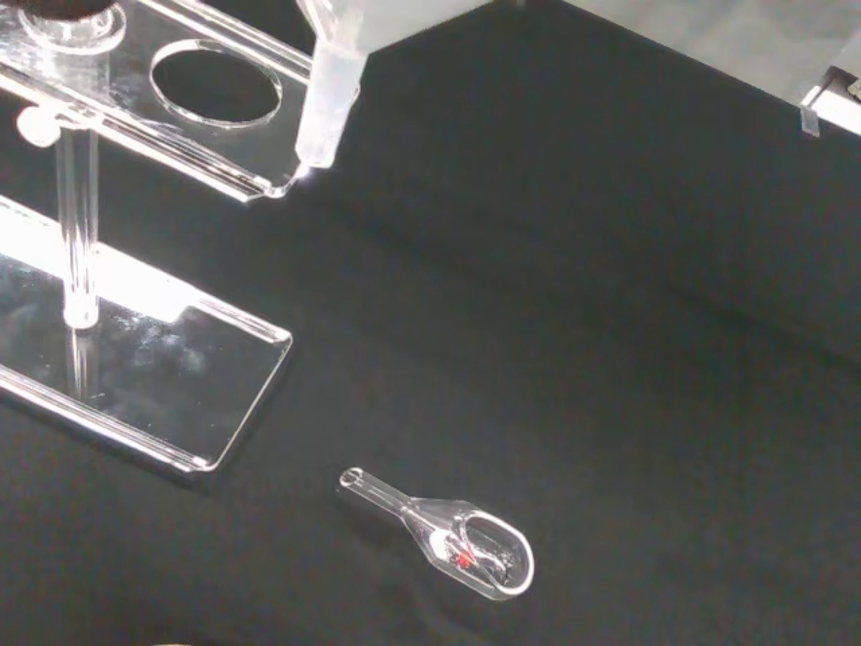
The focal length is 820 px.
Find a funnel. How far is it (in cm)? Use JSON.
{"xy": [464, 541], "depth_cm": 40.9}
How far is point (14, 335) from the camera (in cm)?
41.4
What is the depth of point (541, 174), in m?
0.628
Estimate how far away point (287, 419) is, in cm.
43.4
